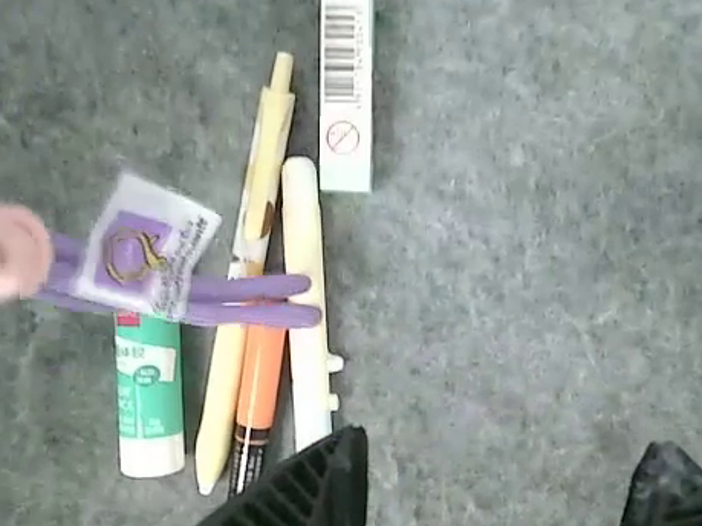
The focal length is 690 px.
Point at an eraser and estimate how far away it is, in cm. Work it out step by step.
Position in the image: (346, 84)
Opposite edges: (318, 87), (372, 87)
Apparent size = 372 - 318 = 54 px
Physical size ≈ 1.6 cm
Distance = focal length · physical size / apparent size = 690 · 1.6 / 54 = 20.4 cm
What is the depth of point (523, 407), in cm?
23.6
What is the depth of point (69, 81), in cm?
22.6
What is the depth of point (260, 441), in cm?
22.7
